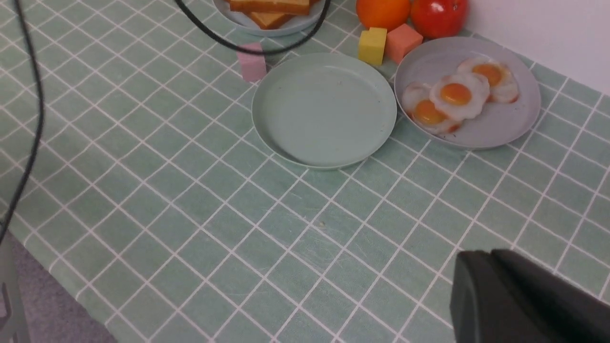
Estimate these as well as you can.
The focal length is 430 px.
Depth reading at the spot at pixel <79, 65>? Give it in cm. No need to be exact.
That's 63 centimeters.

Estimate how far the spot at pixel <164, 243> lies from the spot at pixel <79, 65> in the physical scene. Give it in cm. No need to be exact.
Just about 32 centimeters.

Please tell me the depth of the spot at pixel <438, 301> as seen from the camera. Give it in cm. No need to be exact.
That's 45 centimeters.

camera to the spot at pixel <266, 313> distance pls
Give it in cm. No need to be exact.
It's 45 centimeters away.

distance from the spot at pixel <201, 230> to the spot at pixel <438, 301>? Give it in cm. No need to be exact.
My estimate is 27 centimeters.

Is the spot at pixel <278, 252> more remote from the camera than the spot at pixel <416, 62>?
no

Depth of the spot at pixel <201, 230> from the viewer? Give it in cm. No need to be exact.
Looks like 50 centimeters.

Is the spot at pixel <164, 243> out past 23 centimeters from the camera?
yes

